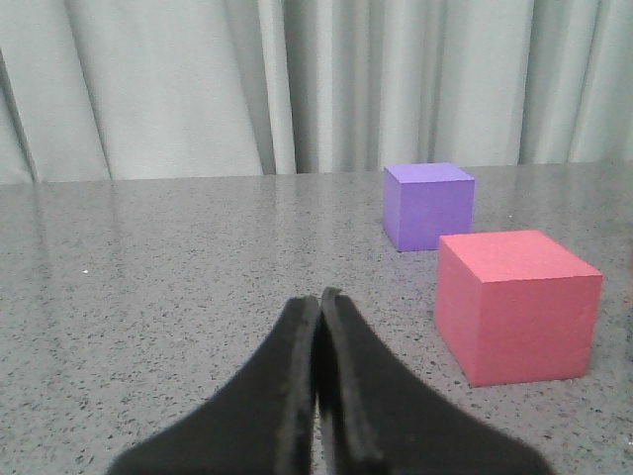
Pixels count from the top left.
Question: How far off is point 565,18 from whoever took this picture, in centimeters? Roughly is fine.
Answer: 61

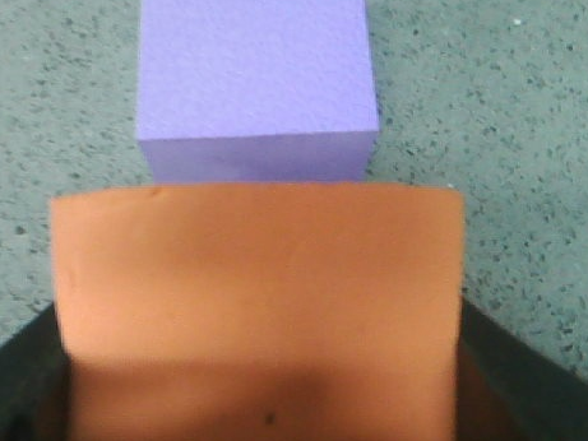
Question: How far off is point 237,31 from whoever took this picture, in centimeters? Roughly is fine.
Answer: 16

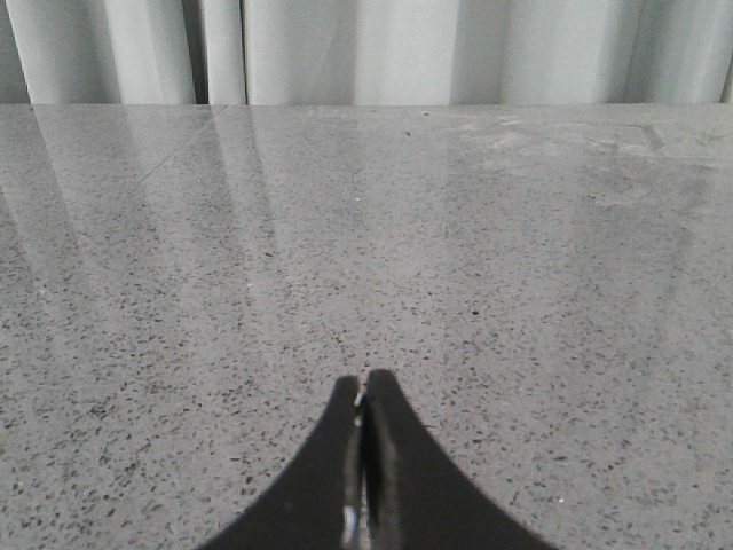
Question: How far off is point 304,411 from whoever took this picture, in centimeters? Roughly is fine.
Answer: 22

